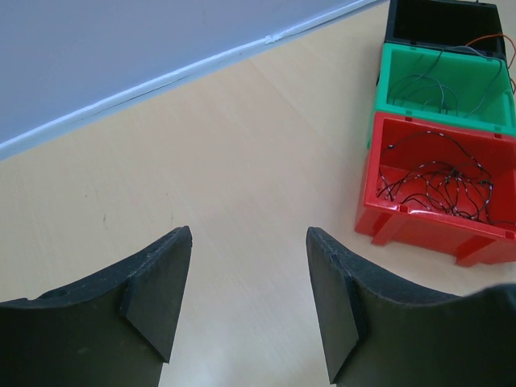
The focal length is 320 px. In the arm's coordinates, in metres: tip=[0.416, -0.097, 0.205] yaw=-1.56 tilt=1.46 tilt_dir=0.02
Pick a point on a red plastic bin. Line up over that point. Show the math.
Red plastic bin: at (476, 242)
Spot straight below the gripper: (263, 318)
Gap right in the picture ≈ 0.201 m
Gap up in the picture ≈ 0.055 m
Picture right, in the arm's axes = (cos(yaw), sin(yaw)) = (cos(-1.56), sin(-1.56)) = (0.011, -1.000)
Picture up, in the arm's axes = (-sin(yaw), cos(yaw)) = (1.000, 0.011)
Move = gap right × picture right + gap up × picture up = 0.201 × (0.011, -1.000) + 0.055 × (1.000, 0.011) = (0.057, -0.200) m
Goal = tip + move = (0.416, -0.097) + (0.057, -0.200) = (0.473, -0.297) m
Distance to move = √(0.057² + (-0.200)²) = 0.208 m
Already lined up (within 0.02 m)? 0.208 ≥ 0.02, so no
